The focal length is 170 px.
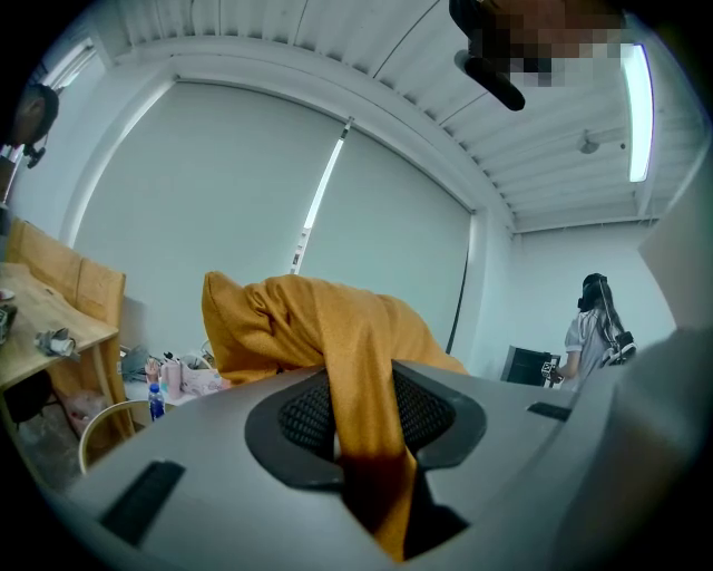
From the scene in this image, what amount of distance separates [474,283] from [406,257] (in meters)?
1.022

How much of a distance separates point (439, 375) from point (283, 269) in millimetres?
1029

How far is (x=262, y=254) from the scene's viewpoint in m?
0.901

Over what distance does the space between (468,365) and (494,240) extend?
1.530 m

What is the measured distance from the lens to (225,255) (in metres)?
0.802

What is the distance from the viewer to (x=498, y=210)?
178.2cm

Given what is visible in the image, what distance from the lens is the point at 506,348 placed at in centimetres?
206.5

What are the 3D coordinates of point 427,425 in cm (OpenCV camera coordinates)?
(3.4, 7.2, 6.6)

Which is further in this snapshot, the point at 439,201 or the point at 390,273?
the point at 439,201

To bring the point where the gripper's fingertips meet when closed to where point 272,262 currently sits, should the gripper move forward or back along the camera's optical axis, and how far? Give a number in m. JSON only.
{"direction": "forward", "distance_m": 0.822}

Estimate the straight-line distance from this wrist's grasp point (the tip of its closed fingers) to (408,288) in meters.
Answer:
1.346

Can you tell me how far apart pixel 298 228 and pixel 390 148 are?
1102 millimetres

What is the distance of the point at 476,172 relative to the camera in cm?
144.4

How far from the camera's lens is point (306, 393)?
72 millimetres

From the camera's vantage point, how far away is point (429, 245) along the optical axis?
1.491 metres

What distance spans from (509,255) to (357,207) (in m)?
2.443

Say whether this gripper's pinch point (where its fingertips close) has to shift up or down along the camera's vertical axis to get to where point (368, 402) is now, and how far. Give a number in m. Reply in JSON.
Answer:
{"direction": "down", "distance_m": 0.019}

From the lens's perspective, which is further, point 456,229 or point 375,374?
point 456,229

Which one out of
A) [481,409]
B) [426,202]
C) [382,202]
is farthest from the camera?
[426,202]

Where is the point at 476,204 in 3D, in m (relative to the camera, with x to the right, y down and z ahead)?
(1.459, -0.979, 1.743)

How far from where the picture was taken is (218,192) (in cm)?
74.3

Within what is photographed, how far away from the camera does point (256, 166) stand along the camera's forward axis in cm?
82.8

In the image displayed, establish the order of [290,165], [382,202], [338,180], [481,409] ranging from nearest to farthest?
[481,409], [290,165], [338,180], [382,202]

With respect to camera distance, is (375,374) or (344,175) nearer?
(375,374)

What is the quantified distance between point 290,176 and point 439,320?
181.2 centimetres

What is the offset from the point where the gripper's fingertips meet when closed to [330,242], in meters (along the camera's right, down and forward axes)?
(-0.195, -0.314, 0.949)

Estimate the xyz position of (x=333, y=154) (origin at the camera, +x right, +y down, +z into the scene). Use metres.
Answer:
(-0.186, -0.934, 1.041)
